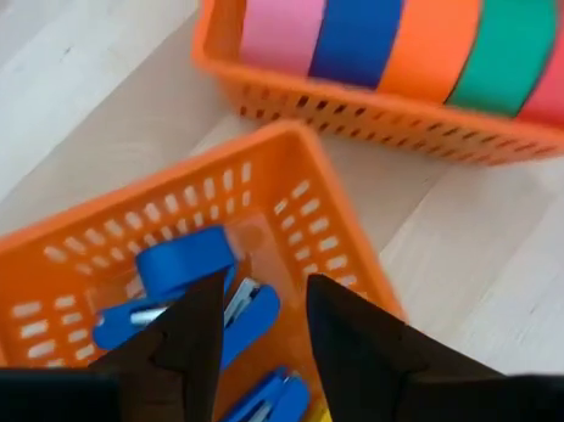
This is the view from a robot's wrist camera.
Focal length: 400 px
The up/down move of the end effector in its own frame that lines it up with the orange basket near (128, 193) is 23 mm up.
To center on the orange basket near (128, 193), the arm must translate left.
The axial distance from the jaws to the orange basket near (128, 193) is 18 mm.
